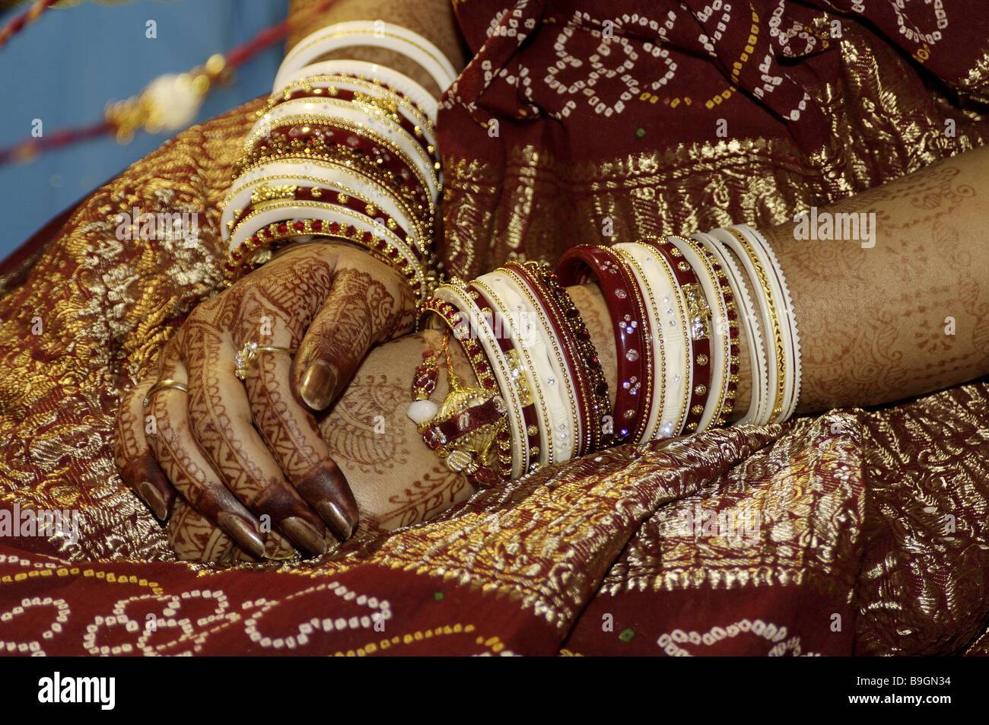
Where along the depth axis is the white bangle near (313, 181), counting from the camera, in millimetres?
450

How far away does the red bangle near (624, 332) sit from the point where this was shot, in millimetres?
393

Please determine how far apart the gold ring near (252, 355) and the gold bangle near (771, 317) are. Measure in millimetres.
163

How far into the scene is the bangle with red stone near (693, 325), counting from the camera, in millimetres?
395

From the camera, how far is the spot at (886, 216), in millimetres?
405

What's the depth of the gold ring near (252, 355) in this frame, in millimetres?
388

please estimate depth for the beaded gold bangle near (325, 193)
Measure in millimetres.
449

